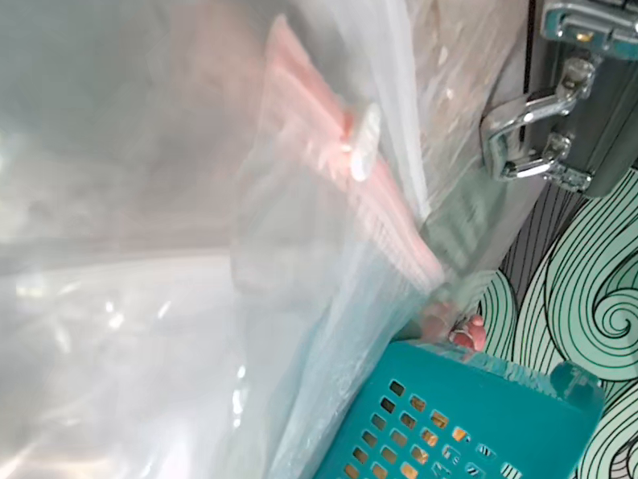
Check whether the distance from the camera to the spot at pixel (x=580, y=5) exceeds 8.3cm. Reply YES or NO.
YES
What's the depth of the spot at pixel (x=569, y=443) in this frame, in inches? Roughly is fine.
Its depth is about 10in.
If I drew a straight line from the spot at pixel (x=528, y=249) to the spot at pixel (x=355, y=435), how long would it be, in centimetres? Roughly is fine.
I get 65cm.
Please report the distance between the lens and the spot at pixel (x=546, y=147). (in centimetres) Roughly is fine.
The depth is 33cm.
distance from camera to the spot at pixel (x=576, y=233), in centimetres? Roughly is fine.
It's about 86cm away.
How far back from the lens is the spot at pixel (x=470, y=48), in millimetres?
I'd estimate 202mm.
